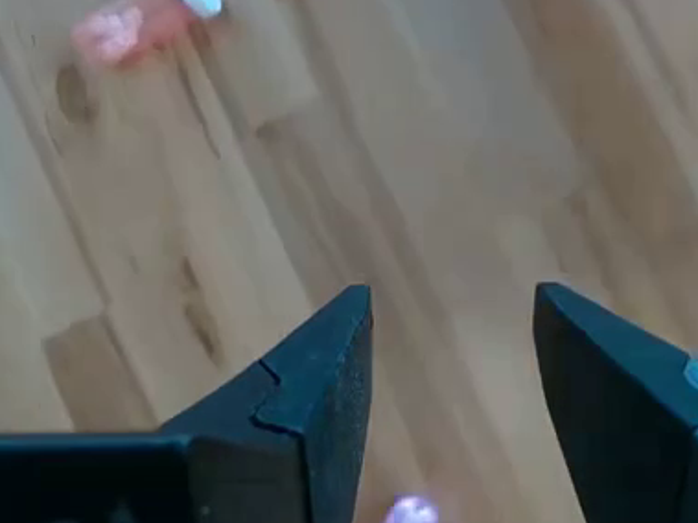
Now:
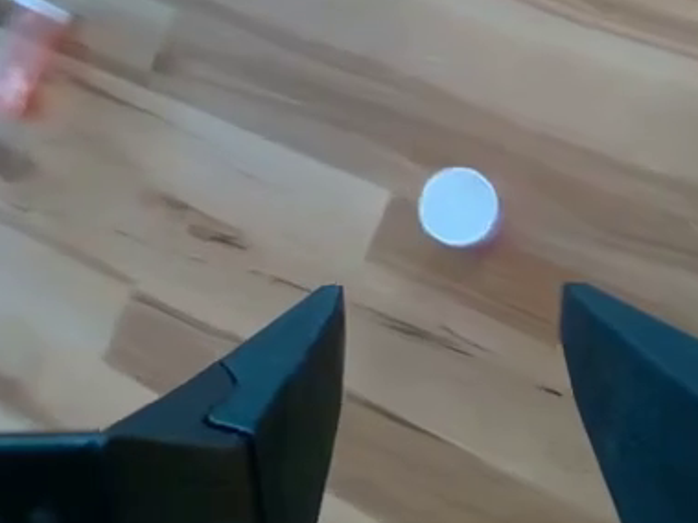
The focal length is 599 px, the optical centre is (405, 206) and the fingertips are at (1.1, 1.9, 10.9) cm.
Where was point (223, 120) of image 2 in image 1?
[278, 236]
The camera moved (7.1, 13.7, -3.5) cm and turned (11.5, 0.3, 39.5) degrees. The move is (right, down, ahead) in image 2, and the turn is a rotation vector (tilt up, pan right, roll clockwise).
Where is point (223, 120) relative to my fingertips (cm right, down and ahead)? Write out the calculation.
Match in image 1: (278, 236)
Lens distortion: small
Corrected for the turn = (278, 236) rotated by (-11.5, -0.3, -39.5) degrees = (361, 430)
Parallax in y = 430 - 120 = 310 px
Pixels from centre = 430 - 206 = 224 px
Depth = (focal length * move down - pixels from centre * move ahead) / parallax = (599 * 13.7 - 224 * (-3.5)) / 310 = (8206.3 - (-784)) / 310 = 8990.3 / 310 = 29.0 cm
Right of the camera = (x - centre x) * depth / focal length = (223 - 405) * 29.0 / 599 = -8.8 cm
Down from the camera = (y - centre y) * depth / focal length = (120 - 206) * 29.0 / 599 = -4.2 cm
Offset = (right, down, depth) - fingertips = (-8.8, -4.2, 29.0) - (1.1, 1.9, 10.9) = (-9.9, -6.1, 18.1) cm
Between the fingers? no
